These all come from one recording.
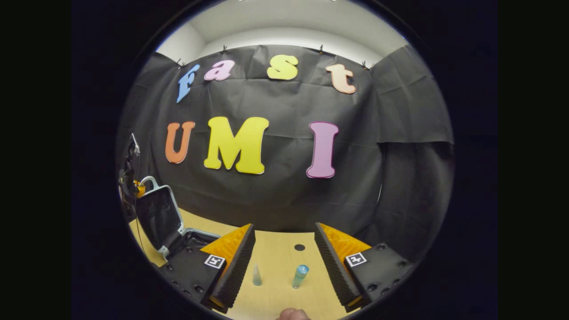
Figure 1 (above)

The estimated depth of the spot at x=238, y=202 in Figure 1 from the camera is 789 mm.
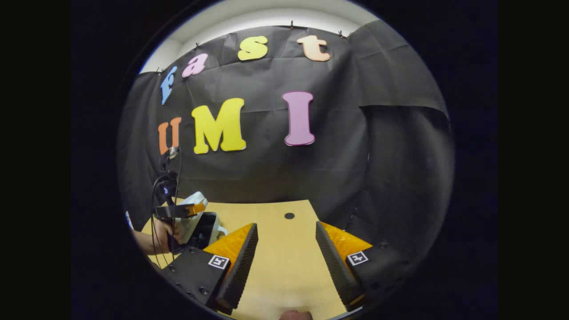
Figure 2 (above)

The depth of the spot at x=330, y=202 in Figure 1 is 817 mm.
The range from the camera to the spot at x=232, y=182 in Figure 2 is 847 mm.
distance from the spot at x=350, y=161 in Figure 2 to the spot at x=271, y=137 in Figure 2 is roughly 509 mm
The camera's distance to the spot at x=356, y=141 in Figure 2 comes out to 817 mm.
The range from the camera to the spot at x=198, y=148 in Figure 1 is 767 mm.
